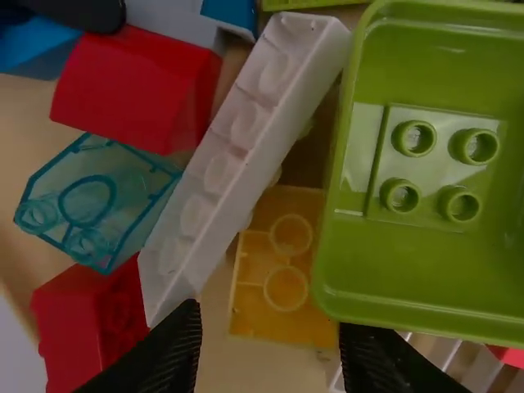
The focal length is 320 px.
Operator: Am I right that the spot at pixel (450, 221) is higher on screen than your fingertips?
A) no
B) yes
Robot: B
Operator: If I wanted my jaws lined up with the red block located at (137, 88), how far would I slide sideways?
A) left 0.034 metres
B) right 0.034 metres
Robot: A
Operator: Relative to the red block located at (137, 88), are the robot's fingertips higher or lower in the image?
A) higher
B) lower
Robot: B
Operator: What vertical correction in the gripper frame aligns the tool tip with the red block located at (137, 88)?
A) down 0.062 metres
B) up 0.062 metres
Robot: B
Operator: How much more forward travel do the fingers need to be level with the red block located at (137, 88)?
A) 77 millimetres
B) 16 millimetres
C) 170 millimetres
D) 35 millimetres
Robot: B
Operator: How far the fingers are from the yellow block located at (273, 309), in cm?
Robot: 0.3 centimetres
